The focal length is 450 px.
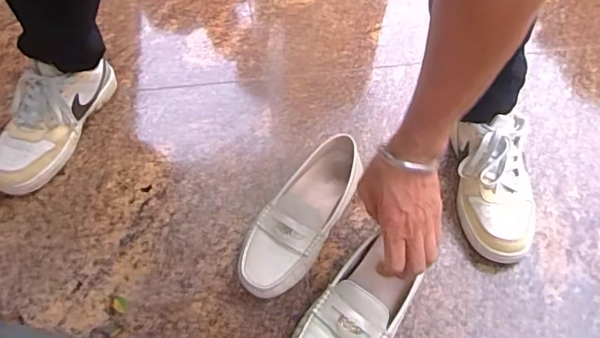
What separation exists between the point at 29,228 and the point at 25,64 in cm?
33.5

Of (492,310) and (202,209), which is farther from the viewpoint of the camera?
(202,209)

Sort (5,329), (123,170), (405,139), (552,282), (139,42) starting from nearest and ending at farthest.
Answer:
(405,139), (5,329), (552,282), (123,170), (139,42)

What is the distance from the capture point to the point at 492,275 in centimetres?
56.6

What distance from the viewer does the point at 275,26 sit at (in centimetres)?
85.4

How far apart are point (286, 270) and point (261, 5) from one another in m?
0.579

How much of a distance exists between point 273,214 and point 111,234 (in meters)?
0.210

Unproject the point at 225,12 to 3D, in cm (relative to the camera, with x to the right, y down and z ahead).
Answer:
(-14.4, -30.1, 86.9)

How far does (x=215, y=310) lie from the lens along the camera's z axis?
1.711ft

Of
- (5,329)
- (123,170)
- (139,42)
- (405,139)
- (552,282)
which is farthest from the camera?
(139,42)

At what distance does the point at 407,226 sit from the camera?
45.6 centimetres

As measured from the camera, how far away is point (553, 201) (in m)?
0.643

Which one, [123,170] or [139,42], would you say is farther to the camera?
[139,42]

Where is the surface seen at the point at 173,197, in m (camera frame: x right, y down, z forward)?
(-0.173, 0.038, 0.613)

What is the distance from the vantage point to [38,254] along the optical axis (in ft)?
1.805

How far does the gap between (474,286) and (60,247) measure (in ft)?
1.689

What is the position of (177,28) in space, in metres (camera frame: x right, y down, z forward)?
(-0.228, -0.261, 0.838)

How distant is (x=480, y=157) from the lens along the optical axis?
1.899 ft

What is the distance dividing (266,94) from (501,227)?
0.407 meters

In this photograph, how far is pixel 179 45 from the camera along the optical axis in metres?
0.806

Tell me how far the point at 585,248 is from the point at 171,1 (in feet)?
2.689

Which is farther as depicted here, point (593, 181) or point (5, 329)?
point (593, 181)

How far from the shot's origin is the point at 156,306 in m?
0.523
